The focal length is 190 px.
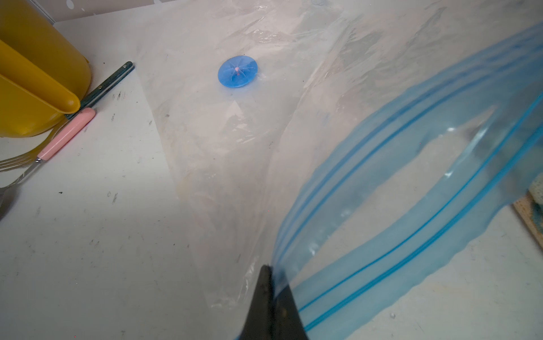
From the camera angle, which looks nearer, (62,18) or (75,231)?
(75,231)

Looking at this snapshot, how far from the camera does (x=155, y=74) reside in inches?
11.38

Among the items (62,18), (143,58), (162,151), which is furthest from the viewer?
(62,18)

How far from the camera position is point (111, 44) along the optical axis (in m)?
0.338

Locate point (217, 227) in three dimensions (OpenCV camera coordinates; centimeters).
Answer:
(-5.2, 5.6, 18.6)

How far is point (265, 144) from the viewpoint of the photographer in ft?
0.701

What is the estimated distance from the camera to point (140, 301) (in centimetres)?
17.0

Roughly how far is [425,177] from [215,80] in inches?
10.44

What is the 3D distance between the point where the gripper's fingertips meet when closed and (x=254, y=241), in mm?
83

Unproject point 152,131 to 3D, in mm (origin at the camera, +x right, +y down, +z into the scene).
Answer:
(-153, -42, 246)

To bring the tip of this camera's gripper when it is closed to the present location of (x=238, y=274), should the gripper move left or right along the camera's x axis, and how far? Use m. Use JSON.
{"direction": "left", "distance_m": 0.028}

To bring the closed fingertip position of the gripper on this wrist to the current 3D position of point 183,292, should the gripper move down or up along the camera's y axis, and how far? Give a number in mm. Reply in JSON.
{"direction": "down", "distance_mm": 54}

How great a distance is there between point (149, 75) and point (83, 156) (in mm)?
137

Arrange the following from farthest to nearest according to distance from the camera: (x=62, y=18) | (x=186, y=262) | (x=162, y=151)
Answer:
(x=62, y=18) > (x=162, y=151) > (x=186, y=262)

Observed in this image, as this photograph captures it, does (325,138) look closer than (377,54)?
Yes

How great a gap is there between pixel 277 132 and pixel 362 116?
9.5 centimetres

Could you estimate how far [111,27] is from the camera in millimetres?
361

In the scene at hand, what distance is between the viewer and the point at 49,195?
23.0 cm

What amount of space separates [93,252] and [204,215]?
0.394 ft

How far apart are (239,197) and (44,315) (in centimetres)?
20.6

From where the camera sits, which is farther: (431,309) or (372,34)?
(372,34)

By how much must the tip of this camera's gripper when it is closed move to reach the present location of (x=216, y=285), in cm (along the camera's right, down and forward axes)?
(-4.7, 4.7, 7.1)

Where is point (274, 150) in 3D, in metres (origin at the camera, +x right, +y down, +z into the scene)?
(0.004, -0.016, 0.209)

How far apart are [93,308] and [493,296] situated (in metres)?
0.328

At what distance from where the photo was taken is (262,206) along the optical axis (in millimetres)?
187

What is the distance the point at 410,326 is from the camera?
0.138 meters

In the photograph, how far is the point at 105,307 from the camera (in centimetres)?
17.3
